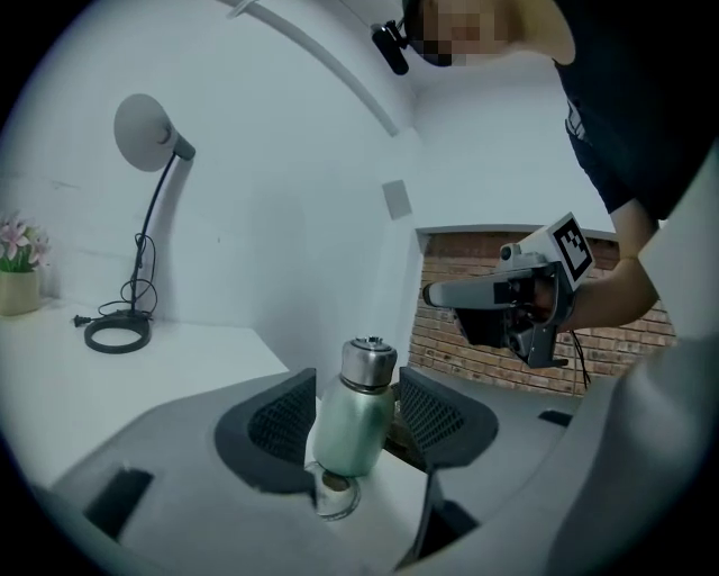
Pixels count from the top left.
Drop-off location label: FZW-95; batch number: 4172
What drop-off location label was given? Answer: The drop-off location label is FZW-95.
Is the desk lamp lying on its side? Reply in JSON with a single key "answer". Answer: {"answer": "no"}
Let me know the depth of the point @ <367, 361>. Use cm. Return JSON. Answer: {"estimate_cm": 14}
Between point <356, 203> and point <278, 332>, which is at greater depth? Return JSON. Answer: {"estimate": "point <356, 203>"}
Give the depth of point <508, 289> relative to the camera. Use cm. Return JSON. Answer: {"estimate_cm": 11}
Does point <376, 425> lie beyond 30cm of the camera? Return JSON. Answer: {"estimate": false}
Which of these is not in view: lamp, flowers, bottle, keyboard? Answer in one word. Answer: Keyboard
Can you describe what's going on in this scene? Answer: A gripper with dark, textured fingers is positioned around a pale green bottle with a silver top on a white surface. To the left are a desk lamp and a pot of pink flowers, while on the right a person in a dark shirt holds another gripper-like device with a black-and-white marker. Behind them are white walls and a section of brick.
